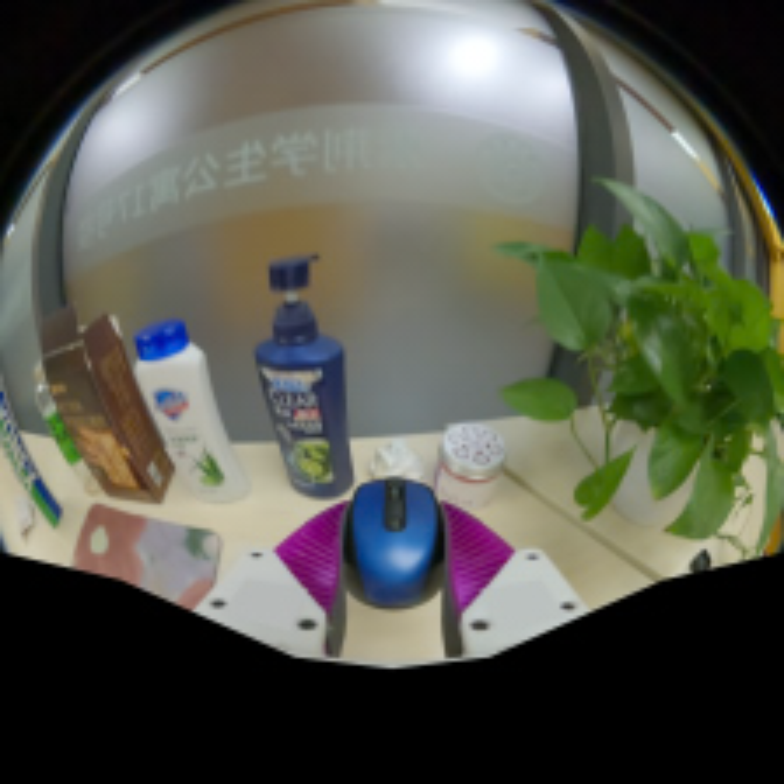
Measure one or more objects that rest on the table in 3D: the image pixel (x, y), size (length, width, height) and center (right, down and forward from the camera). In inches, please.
1. crumpled white tissue: [390, 460], [2.2, 1.4, 1.4], [0.1, 3.3, 13.2] in

